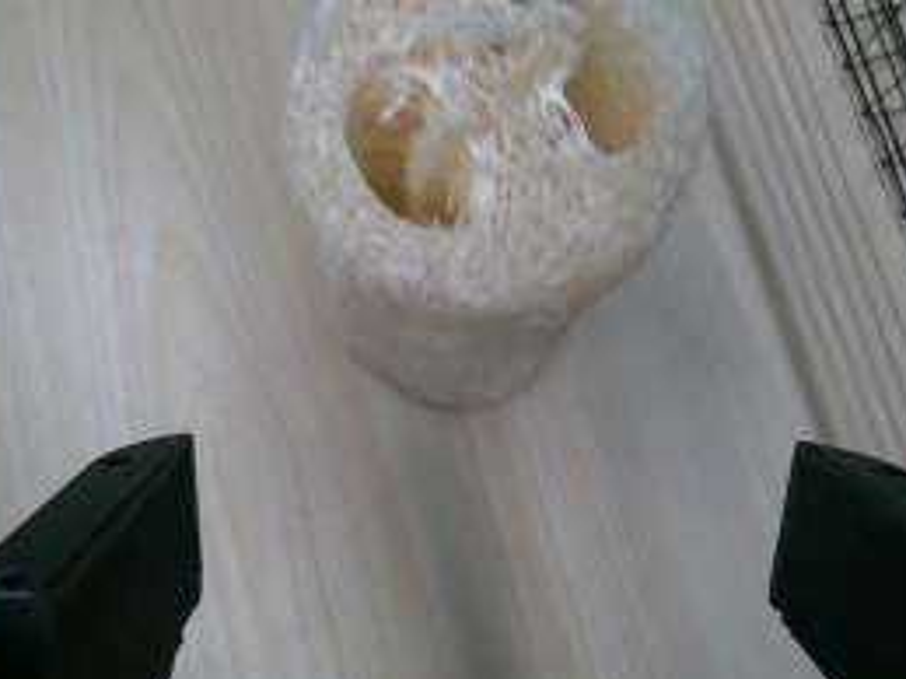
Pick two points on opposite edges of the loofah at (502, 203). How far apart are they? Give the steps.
Physical span ≈ 5.3 cm
Edges: (306, 203), (669, 203)
Apparent span = 669 − 306 = 363 px
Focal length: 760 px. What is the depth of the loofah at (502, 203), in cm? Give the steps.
Depth = focal length × physical span ÷ apparent span = 760 × 5.3 ÷ 363 = 11.1 cm
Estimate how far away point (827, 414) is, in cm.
18.0
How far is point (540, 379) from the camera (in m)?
0.18
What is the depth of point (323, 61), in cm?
10.9
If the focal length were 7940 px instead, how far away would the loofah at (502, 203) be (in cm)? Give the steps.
Depth = focal length × physical span ÷ apparent span = 7940 × 5.3 ÷ 363 = 115.9 cm
